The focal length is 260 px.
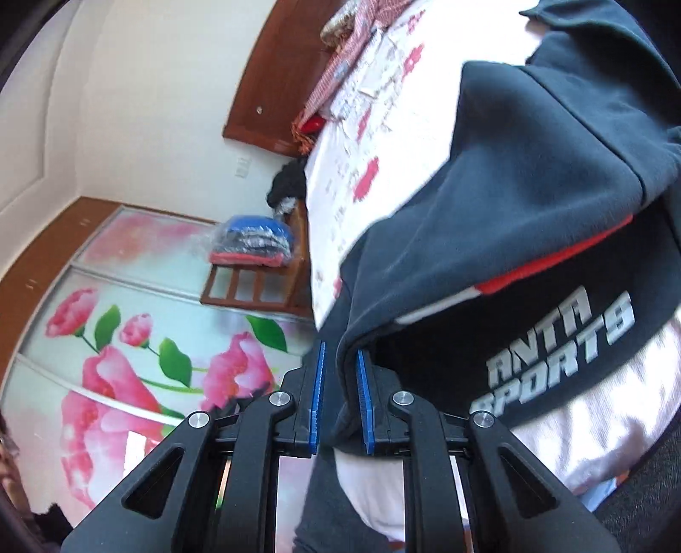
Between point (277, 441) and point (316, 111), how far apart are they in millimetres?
1444

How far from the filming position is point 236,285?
1.322 metres

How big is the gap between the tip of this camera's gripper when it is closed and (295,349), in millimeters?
1447

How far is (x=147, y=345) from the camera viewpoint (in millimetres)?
1099

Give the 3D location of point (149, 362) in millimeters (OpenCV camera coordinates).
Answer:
(-986, 394, 1046)

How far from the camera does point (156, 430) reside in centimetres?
82.1

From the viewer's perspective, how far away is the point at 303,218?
1.331 metres

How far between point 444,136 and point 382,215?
0.153m

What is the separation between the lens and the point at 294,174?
1449 millimetres

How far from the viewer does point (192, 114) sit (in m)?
1.394

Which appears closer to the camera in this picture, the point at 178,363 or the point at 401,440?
the point at 401,440

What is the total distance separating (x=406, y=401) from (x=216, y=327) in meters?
1.520

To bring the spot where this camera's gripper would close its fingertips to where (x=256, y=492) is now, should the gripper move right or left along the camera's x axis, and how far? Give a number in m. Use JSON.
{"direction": "left", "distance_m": 0.020}

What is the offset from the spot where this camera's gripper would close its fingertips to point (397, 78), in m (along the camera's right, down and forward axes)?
(0.123, -0.490, 0.305)

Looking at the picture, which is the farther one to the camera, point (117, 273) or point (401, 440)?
point (117, 273)

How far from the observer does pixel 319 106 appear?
1.078 meters

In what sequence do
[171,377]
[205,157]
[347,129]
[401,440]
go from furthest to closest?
[205,157]
[171,377]
[347,129]
[401,440]

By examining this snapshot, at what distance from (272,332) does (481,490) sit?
156.4 cm

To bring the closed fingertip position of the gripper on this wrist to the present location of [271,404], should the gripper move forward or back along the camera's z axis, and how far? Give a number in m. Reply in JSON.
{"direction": "back", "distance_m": 0.054}

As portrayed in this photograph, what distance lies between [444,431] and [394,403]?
0.019 meters

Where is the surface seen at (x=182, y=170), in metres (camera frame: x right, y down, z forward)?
(-1.251, -0.911, 1.655)

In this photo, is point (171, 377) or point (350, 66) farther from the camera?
point (171, 377)

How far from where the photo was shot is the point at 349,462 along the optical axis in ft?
1.013

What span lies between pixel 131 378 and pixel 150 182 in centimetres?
157.6

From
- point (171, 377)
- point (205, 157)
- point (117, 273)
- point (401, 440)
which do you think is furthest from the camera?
point (205, 157)

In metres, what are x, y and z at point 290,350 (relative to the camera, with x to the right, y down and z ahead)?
(-0.296, 0.380, 1.494)

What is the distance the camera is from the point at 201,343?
127.3 cm
